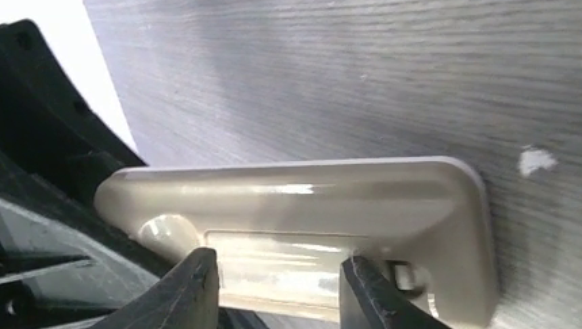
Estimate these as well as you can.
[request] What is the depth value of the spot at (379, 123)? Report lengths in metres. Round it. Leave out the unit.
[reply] 0.18
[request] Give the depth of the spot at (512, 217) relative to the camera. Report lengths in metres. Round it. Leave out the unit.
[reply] 0.14
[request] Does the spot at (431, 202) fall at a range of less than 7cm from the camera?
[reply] No.
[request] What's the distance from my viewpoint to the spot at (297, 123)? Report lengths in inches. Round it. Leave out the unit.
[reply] 9
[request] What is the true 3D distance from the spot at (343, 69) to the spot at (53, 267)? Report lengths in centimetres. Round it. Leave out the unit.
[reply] 12
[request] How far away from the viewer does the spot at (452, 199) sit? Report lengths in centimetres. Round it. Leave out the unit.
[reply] 14
